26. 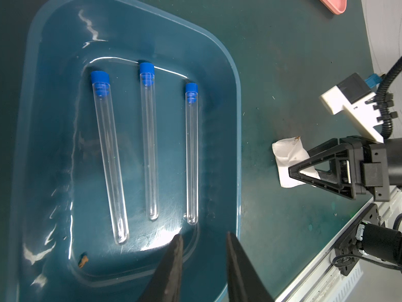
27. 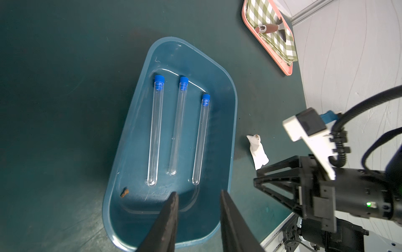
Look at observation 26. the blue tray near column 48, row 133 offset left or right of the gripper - Left by 114 mm.
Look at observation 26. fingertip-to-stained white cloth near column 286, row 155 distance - 225 mm.
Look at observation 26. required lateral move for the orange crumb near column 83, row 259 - Left.
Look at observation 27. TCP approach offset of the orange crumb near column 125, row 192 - 64 mm.
